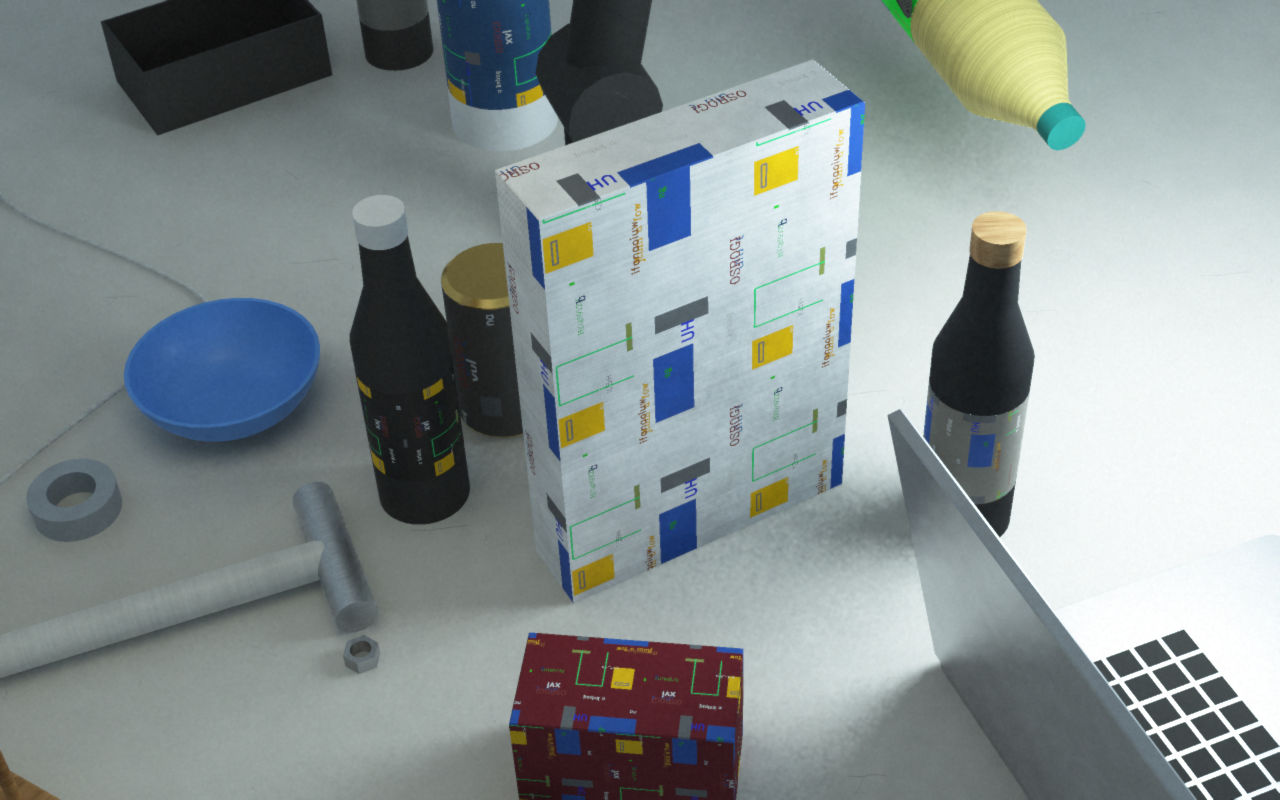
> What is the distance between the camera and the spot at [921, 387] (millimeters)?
approximately 1255 millimetres
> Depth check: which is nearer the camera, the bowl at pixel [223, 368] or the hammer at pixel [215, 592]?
the hammer
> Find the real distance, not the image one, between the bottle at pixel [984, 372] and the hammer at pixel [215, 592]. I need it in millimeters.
approximately 481 millimetres
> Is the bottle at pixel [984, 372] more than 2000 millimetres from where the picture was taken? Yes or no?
no
